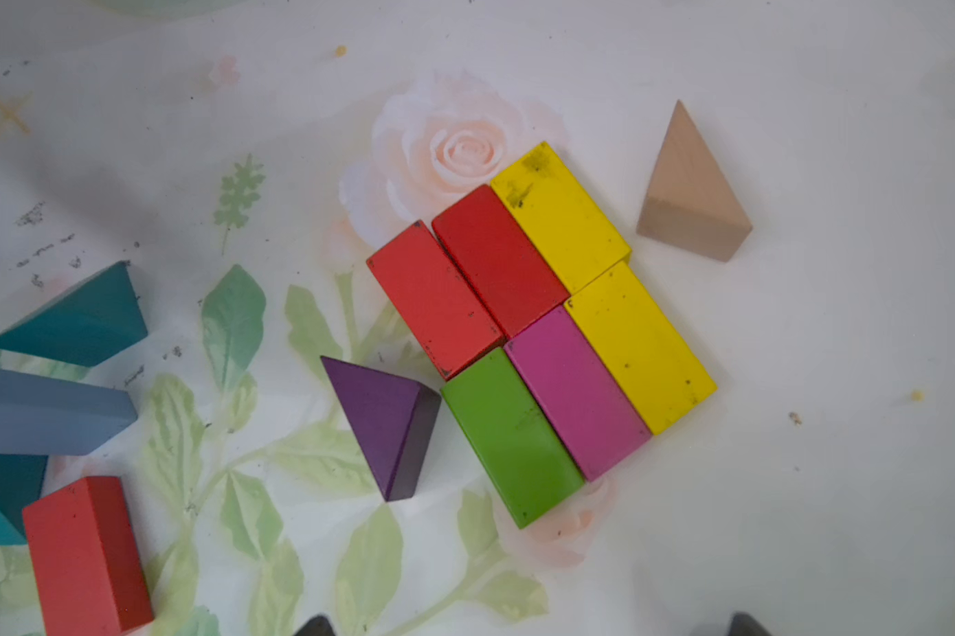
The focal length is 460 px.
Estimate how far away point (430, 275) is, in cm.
18.9
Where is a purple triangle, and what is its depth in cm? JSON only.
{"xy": [391, 406], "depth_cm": 16.6}
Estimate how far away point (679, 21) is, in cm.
21.7
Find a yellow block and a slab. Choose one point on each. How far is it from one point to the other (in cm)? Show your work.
Yellow block: at (569, 231), depth ≈ 18.8 cm
Slab: at (66, 419), depth ≈ 18.2 cm
Offset across the image ≈ 21.2 cm
Depth offset = 18.8 - 18.2 = 0.6 cm
Total distance = √(offset across the image² + depth offset²) = √(21.2² + 0.6²) = 21.2 cm
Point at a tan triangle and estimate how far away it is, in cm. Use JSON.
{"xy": [693, 213], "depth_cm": 17.4}
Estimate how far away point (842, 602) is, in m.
0.17
